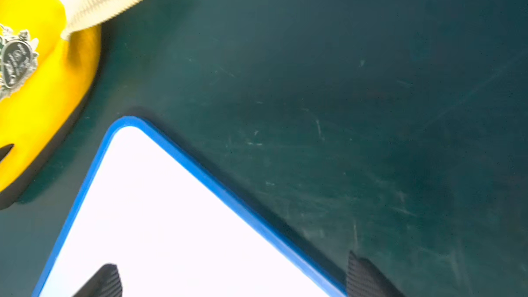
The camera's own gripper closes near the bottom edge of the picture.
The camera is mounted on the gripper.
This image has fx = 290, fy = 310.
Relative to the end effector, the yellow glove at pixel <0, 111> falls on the left.
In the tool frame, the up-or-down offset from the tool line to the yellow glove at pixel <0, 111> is 0.8 centimetres up.
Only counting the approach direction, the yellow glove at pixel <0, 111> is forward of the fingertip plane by 10.4 centimetres.
